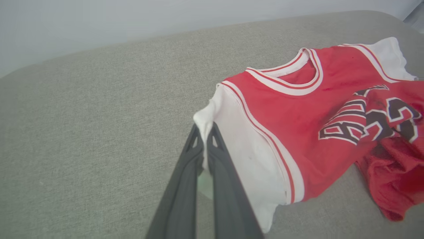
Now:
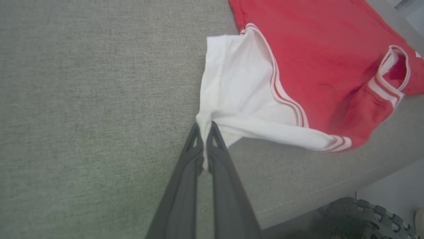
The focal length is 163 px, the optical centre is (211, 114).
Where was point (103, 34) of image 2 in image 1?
[133, 218]
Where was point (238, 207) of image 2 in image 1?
on the gripper
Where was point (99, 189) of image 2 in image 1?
out of view
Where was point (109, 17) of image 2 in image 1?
[135, 195]
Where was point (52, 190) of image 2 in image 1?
out of view
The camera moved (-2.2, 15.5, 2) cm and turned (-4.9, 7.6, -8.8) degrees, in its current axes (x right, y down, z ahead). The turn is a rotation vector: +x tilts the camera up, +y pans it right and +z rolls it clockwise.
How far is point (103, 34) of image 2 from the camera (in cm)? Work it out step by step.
Same point in image 1: (133, 218)
Lens distortion: small
With the camera's turn undone = (133, 218) rotated by (4.9, -7.6, 8.8) degrees = (94, 192)
Disparity in y = 192 - 34 = 158 px
Pixels from centre = 192 - 114 = 78 px
Depth = (focal length · move down - pixels from centre · move ahead) / disparity = (163 · 15.5 - 78 · 2) / 158 = (2526.5 - 156) / 158 = 2370.5 / 158 = 15.0 cm
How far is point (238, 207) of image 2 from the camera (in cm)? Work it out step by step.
Same point in image 1: it moves with the camera, so can't triangulate
Estimated depth ≈ 5.7 cm
